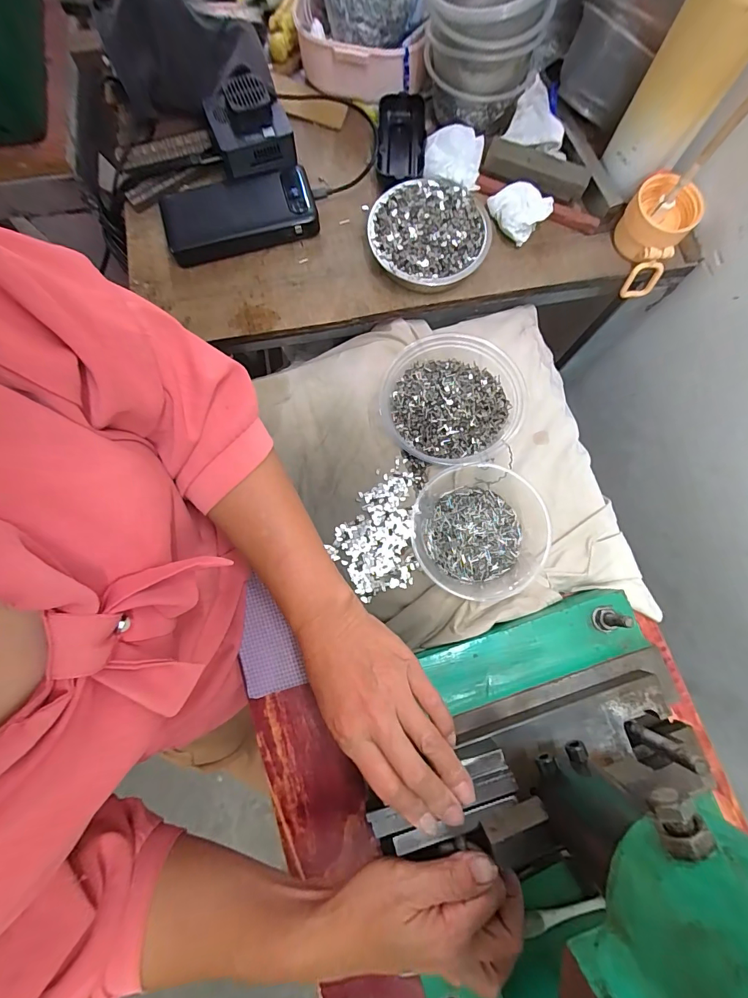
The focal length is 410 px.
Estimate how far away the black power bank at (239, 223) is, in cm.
43.4
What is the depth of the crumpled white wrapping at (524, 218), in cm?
43.5
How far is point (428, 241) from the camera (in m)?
0.405
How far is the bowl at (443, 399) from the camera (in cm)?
40.8
